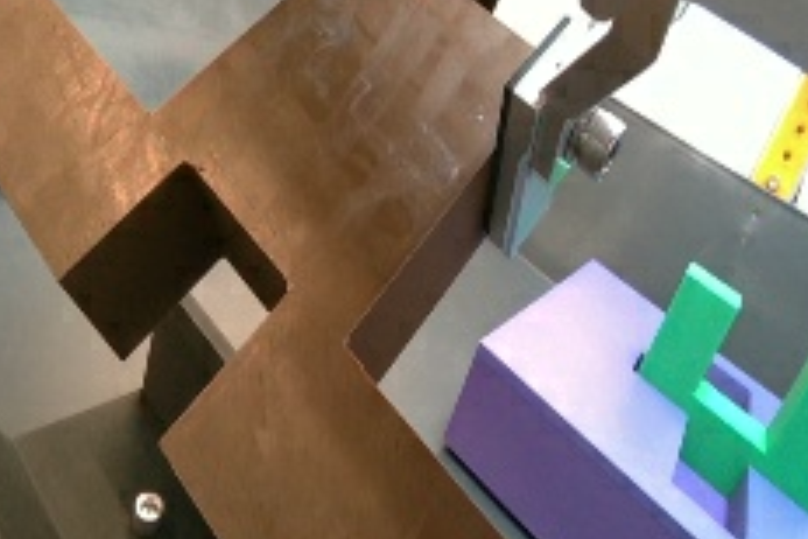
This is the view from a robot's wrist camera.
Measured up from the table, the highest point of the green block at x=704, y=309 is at 101 millimetres.
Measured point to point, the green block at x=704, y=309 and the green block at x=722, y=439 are 56 millimetres apart.
